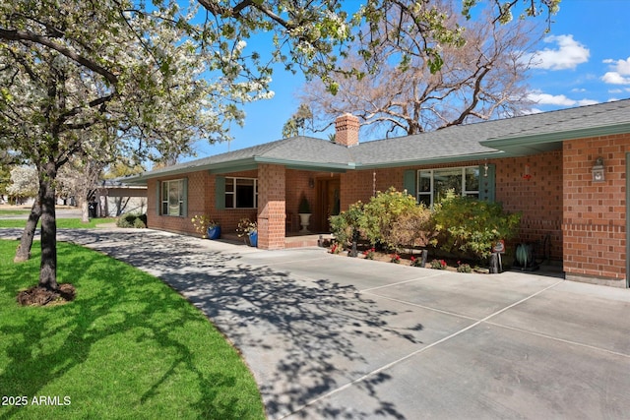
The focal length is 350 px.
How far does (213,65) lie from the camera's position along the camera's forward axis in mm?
5105

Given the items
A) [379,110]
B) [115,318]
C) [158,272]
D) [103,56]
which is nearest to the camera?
[115,318]

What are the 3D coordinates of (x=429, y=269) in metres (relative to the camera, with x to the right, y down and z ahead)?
(2.95, 1.52, 8.95)

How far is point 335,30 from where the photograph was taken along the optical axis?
11.8ft

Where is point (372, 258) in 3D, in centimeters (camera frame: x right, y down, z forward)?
(174, 146, 1050)

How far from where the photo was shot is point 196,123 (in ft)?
30.5

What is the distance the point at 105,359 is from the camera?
11.4ft

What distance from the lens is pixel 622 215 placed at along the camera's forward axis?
664 cm

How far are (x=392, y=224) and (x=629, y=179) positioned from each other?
17.1 ft

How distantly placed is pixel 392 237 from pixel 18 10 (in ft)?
29.7

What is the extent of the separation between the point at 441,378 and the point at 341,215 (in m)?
8.94

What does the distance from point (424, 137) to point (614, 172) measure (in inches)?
290

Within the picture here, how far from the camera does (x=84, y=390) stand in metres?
2.93

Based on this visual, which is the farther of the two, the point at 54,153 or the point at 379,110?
the point at 379,110

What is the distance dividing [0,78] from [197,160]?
13.7m

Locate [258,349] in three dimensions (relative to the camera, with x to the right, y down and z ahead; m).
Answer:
(-0.63, 1.55, 3.86)

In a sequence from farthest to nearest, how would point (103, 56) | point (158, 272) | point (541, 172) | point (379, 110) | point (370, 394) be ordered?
point (379, 110)
point (541, 172)
point (158, 272)
point (103, 56)
point (370, 394)

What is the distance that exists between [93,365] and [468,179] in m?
10.4

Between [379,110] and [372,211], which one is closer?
[372,211]

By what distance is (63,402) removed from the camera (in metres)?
2.77

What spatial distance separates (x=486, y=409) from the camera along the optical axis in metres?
2.77

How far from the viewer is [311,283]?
692 cm

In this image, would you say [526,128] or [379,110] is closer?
[526,128]
